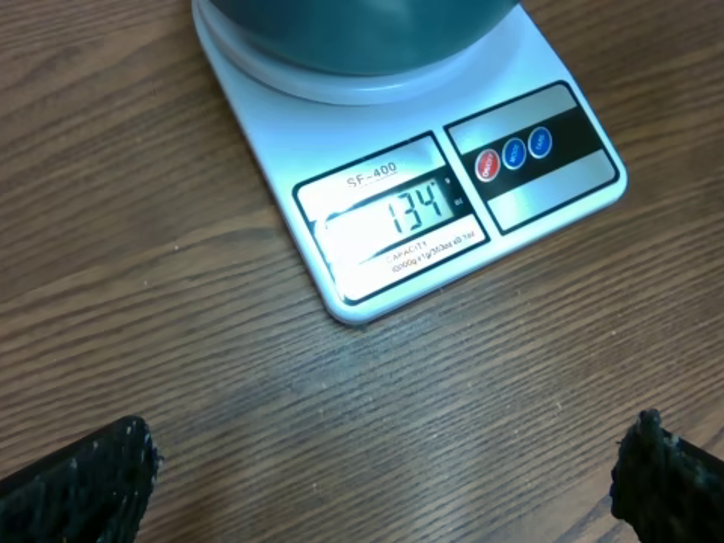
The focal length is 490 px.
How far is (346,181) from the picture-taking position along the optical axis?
0.682 ft

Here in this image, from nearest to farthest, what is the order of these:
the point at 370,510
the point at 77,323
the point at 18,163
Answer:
the point at 370,510 < the point at 77,323 < the point at 18,163

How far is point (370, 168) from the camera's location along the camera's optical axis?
210 millimetres

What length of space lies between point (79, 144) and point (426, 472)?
0.21 metres

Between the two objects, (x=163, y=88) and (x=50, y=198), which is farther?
(x=163, y=88)

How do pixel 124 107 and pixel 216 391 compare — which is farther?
pixel 124 107

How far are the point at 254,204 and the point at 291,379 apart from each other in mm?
81

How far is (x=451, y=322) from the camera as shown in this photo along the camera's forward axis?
210 mm

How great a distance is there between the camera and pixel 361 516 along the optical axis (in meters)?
0.18

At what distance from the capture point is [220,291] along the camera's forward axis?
8.34 inches

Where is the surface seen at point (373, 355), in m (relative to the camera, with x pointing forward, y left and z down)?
(0.205, -0.005, 0.035)

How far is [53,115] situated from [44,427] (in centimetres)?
14.1

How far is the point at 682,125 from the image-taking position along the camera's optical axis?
24.7 cm

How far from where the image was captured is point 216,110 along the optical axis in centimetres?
24.1

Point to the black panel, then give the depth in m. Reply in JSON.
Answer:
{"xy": [569, 136], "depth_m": 0.221}

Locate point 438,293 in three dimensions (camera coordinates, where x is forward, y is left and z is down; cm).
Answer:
(21.4, -3.4, 1.0)

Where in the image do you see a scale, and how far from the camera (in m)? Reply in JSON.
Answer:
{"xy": [409, 211], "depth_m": 0.207}

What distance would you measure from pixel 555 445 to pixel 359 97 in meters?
0.17

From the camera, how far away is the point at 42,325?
20.6 centimetres
